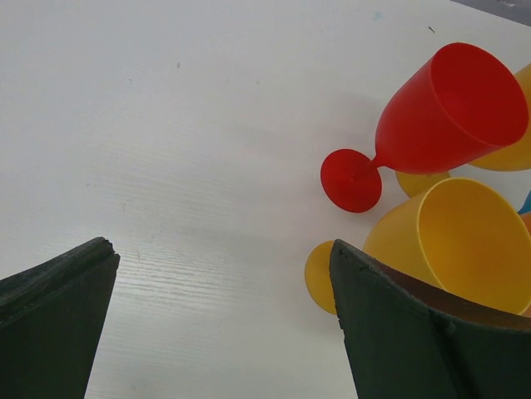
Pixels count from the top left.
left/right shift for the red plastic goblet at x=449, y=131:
right 15 centimeters
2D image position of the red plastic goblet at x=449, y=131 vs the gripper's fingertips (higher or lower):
higher
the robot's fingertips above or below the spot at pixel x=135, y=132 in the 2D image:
below
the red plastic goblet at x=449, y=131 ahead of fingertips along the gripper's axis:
11 centimeters
